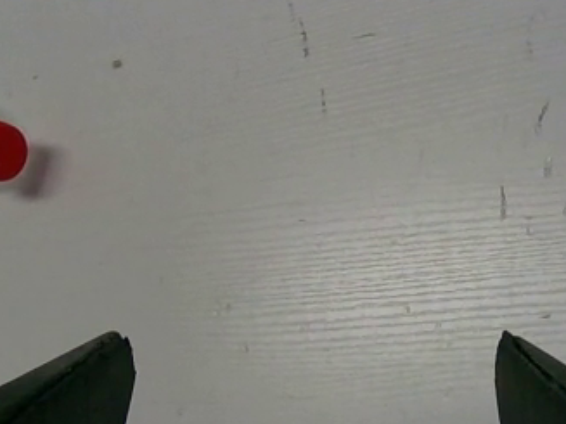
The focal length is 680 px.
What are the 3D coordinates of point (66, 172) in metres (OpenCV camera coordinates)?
(-0.121, -0.022, 0.397)

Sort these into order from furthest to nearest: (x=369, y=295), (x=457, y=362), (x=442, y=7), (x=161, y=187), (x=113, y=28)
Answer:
1. (x=113, y=28)
2. (x=161, y=187)
3. (x=442, y=7)
4. (x=369, y=295)
5. (x=457, y=362)

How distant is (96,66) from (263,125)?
115mm

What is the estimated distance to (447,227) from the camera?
0.311 m

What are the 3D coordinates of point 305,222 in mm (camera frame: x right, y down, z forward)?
(12, 6, 337)

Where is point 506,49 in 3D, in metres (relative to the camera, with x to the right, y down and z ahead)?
(0.106, -0.077, 0.321)

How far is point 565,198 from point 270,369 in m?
0.159

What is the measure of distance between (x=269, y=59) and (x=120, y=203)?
111mm

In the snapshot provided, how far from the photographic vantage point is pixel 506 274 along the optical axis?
11.65 inches

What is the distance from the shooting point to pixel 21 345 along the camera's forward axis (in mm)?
381

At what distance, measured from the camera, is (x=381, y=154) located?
331mm

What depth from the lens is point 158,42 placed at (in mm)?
395

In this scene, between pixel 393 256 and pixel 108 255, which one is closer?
pixel 393 256

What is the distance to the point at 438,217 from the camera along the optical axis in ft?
1.028

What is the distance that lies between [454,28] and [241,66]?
11.3cm

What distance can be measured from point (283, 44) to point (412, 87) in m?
0.076

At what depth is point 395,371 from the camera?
0.304m

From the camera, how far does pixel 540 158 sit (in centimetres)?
30.3

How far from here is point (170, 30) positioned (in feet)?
1.292

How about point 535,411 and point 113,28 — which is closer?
point 535,411

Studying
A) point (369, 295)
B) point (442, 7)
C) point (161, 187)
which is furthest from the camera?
point (161, 187)

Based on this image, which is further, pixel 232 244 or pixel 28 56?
pixel 28 56
